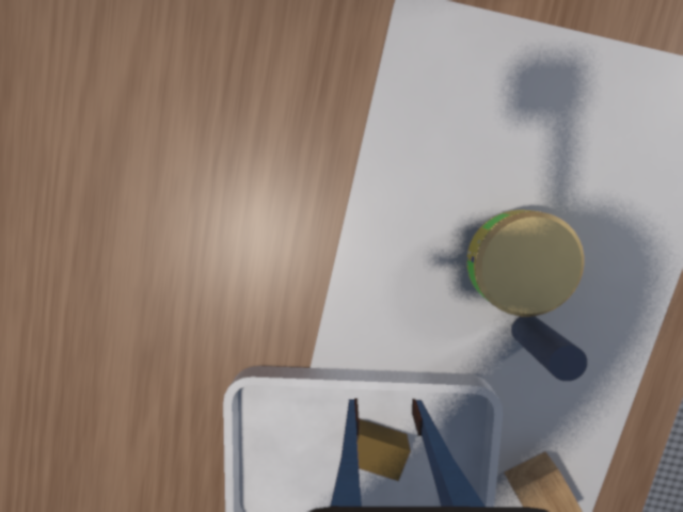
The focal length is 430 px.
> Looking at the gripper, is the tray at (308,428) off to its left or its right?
The tray at (308,428)? left.
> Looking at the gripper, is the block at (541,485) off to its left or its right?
The block at (541,485)? right.
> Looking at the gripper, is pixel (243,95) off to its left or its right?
Pixel (243,95)? left.
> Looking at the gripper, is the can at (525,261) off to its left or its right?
The can at (525,261)? right.
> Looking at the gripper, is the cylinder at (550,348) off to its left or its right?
The cylinder at (550,348)? right.
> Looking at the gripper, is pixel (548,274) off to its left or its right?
Pixel (548,274)? right.
